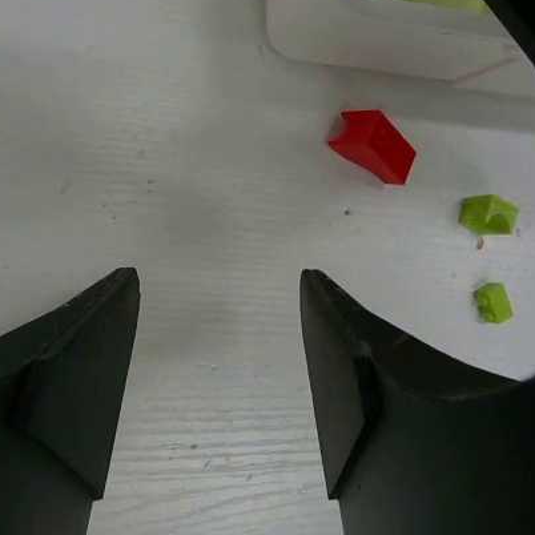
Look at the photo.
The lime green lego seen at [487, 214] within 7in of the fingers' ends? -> yes
